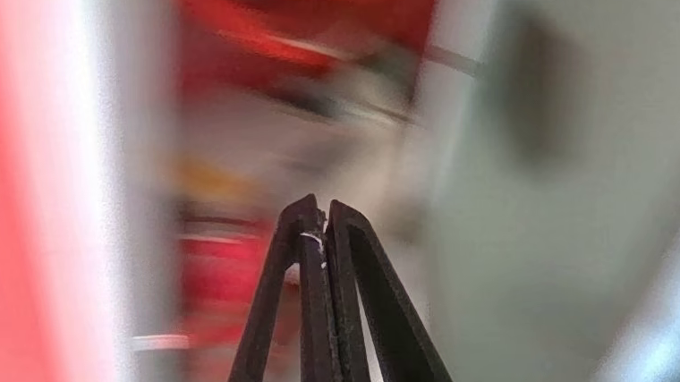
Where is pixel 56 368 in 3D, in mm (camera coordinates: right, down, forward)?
(-174, 109, 332)

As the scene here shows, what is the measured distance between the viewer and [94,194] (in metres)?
0.256

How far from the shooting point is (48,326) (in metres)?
0.315

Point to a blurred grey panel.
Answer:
(556,182)

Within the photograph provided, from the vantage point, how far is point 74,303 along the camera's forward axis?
11.57 inches

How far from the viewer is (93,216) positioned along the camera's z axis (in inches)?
10.30

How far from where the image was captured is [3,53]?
244 mm

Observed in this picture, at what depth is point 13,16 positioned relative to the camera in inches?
9.15

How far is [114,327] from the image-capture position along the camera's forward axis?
0.290 meters

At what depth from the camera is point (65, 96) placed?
23.6cm

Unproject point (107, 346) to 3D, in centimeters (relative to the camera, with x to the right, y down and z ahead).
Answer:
(-12.6, 8.4, 29.7)
